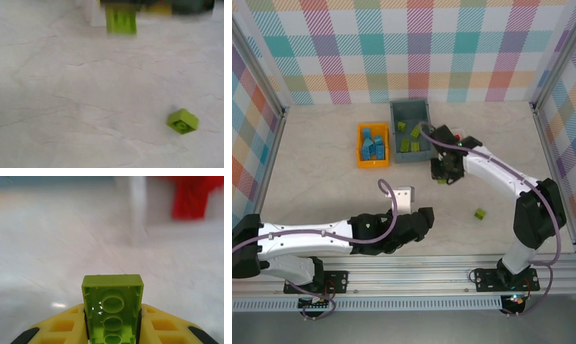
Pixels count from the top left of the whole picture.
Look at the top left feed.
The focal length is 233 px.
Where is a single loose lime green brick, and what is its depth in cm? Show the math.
Location: (182, 120)
Edge pixels: (171, 113), (194, 130)
Size in pixels = sqrt((194 - 171)^2 + (130 - 113)^2) = 29 px
Physical size: about 4.0 cm
Depth = focal length * physical size / size in pixels = 233 * 4.0 / 29 = 32.1 cm
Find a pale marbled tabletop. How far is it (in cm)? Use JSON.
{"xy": [33, 99], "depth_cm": 28.1}
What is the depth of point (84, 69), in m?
0.327
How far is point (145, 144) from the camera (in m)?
0.322
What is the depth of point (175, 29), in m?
0.447
